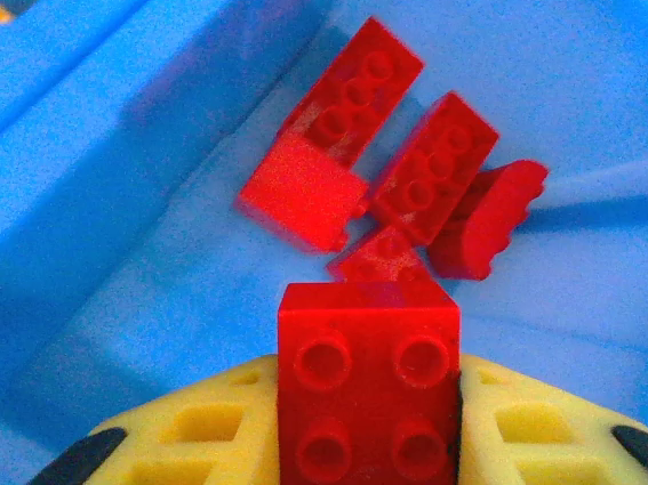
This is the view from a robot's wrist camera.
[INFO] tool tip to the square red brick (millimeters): 19
